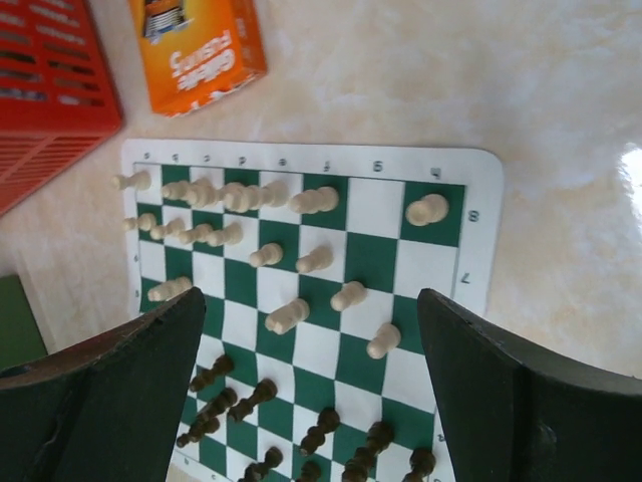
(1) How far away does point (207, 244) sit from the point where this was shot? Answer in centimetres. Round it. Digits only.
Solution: 34
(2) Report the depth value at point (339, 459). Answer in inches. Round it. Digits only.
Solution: 12
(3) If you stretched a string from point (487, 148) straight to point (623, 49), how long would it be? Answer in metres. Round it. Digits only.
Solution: 0.07
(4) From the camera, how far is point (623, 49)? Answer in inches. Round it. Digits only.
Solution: 7
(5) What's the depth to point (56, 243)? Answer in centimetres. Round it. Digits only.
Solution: 46
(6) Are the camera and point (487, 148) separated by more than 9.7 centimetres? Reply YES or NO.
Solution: YES.
